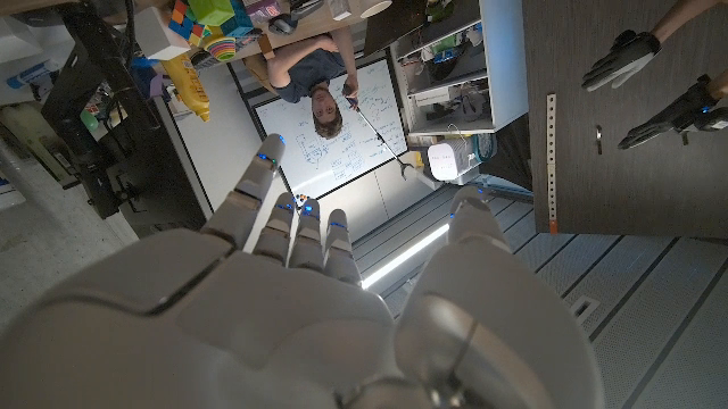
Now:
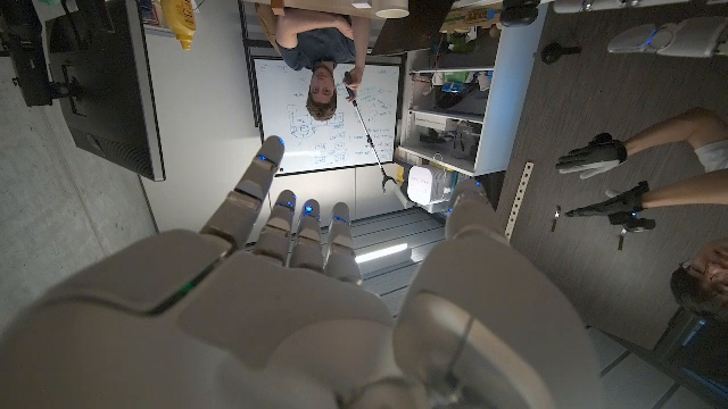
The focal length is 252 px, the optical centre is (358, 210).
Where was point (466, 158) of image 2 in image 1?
[481, 117]
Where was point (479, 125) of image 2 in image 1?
[484, 80]
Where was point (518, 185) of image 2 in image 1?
[546, 122]
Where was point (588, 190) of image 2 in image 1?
[626, 97]
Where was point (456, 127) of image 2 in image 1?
[461, 92]
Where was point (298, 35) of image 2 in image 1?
[289, 71]
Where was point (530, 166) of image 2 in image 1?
[553, 98]
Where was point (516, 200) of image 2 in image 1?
[550, 137]
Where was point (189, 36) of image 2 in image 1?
[206, 109]
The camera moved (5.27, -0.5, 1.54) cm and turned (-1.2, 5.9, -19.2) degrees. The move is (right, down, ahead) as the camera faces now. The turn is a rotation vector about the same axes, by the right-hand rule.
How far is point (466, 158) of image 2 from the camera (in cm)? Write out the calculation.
In image 1: (481, 117)
Lens distortion: small
With the camera's turn undone = (481, 117) rotated by (1.2, -5.9, 19.2) degrees = (474, 155)
Shift in x = 474 − 466 = 8 px, too small to triangulate
Depth ≈ 198.3 cm
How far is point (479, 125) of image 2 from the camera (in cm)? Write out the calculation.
In image 1: (484, 80)
Lens distortion: small, but non-square pixels can throw off triangulation
Depth ≈ 180.3 cm
